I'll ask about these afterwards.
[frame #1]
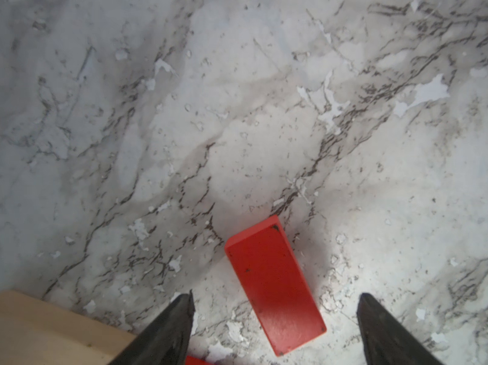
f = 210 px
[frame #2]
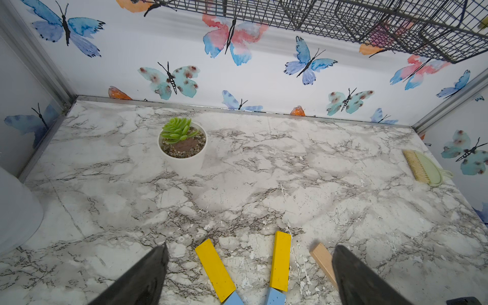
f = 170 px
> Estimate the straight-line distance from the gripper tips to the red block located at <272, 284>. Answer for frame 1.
Close to 0.7 centimetres.
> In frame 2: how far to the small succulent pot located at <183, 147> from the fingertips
Around 26.6 centimetres, I'd say.
